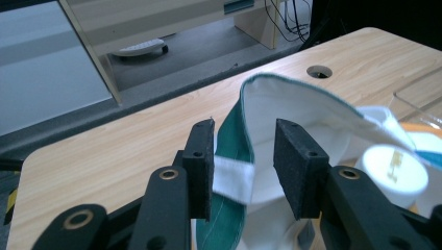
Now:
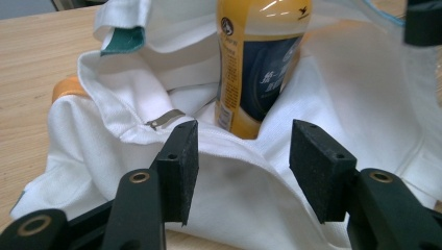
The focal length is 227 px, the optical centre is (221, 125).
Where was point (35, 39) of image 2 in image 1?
[107, 155]
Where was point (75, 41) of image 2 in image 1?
[141, 154]
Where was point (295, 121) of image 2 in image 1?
on the gripper
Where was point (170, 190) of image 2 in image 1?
on the gripper
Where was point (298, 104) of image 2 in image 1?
out of view
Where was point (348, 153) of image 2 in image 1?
on the gripper
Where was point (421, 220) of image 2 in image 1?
on the gripper
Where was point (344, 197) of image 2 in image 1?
on the gripper
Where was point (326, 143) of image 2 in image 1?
on the gripper
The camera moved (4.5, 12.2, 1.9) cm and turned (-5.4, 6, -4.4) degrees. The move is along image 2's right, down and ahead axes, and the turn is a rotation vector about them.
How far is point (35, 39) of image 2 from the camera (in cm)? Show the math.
In image 1: (107, 155)
Lens distortion: small
Corrected for the turn = (107, 155) rotated by (5.4, -6, 4.4) degrees = (75, 124)
Disparity in y = 124 - 39 = 85 px
Pixels from centre = 124 - 125 = -1 px
Depth = (focal length · move down - pixels from centre · move ahead) / disparity = (227 · 12.2 - (-1) · 1.9) / 85 = (2769.4 - (-1.9)) / 85 = 2771.3 / 85 = 32.6 cm
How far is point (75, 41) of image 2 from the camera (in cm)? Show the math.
In image 1: (141, 154)
Lens distortion: small
Corrected for the turn = (141, 154) rotated by (5.4, -6, 4.4) degrees = (113, 126)
Disparity in y = 126 - 41 = 85 px
Pixels from centre = 126 - 125 = 1 px
Depth = (focal length · move down - pixels from centre · move ahead) / disparity = (227 · 12.2 - 1 · 1.9) / 85 = (2769.4 - 1.9) / 85 = 2767.5 / 85 = 32.6 cm
